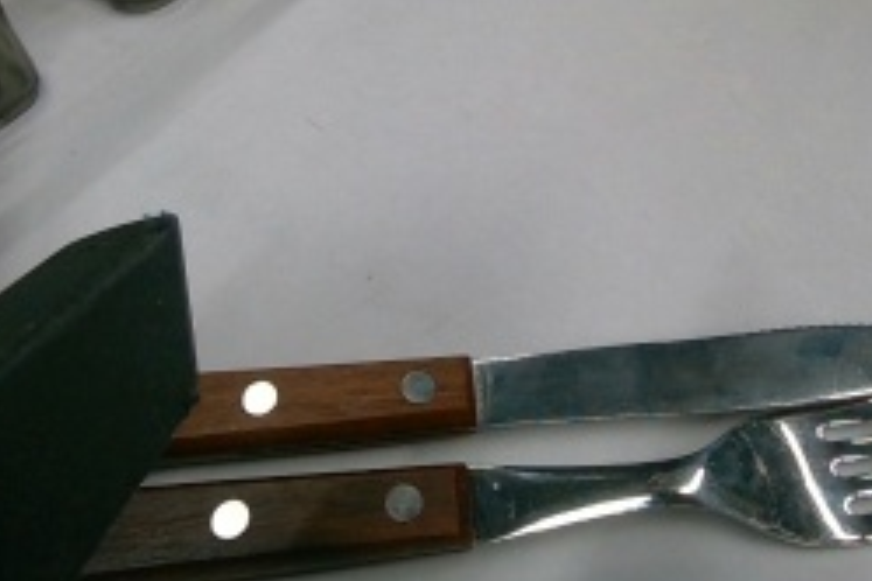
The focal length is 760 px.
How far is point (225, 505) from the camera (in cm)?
11.9
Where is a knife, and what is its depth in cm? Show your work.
Location: (327, 407)
Edge pixels: (546, 354), (552, 420)
Size in pixels = sqrt((552 - 546)^2 + (420 - 354)^2) = 66 px
Actual size: about 1.2 cm
Depth = focal length * actual size / size in pixels = 760 * 1.2 / 66 = 13.8 cm
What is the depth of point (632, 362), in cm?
14.3
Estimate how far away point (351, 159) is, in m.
0.179
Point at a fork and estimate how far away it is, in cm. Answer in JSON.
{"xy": [842, 477], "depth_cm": 13.2}
